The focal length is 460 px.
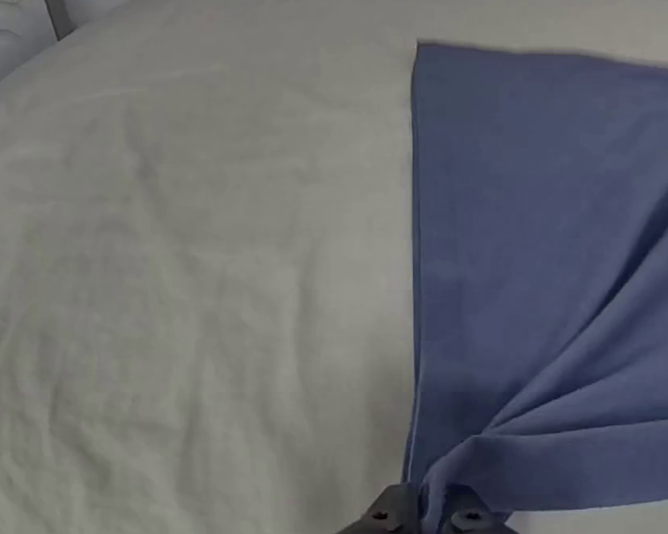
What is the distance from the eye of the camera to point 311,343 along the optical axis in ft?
0.707

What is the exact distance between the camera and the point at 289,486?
0.170m

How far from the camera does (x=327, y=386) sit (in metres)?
0.198

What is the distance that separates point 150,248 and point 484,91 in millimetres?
292

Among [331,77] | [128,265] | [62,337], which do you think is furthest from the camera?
[331,77]

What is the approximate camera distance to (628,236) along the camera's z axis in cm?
22.3

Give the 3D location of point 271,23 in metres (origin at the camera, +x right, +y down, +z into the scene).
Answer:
(-0.102, -0.350, 0.604)

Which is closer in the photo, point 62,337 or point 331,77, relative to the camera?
point 62,337

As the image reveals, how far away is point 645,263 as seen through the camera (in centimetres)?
20.3

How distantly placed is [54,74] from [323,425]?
79.2cm

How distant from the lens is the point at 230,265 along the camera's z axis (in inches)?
10.26

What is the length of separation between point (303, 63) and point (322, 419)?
1.272 feet

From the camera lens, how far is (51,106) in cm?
53.7

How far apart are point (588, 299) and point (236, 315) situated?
179 millimetres

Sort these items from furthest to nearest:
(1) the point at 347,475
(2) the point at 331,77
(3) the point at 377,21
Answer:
(3) the point at 377,21
(2) the point at 331,77
(1) the point at 347,475

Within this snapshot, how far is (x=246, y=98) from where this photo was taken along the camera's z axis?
41.6 centimetres

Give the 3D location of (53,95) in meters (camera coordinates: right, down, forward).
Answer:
(-0.423, -0.251, 0.573)

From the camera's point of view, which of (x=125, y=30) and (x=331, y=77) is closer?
(x=331, y=77)

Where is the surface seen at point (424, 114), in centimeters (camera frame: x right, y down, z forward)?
(6.8, -12.3, 34.5)

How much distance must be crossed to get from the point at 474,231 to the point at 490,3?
1.749 ft

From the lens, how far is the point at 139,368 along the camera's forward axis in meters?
0.222

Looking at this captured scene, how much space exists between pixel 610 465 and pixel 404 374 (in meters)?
0.096

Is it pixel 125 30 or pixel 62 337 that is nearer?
pixel 62 337
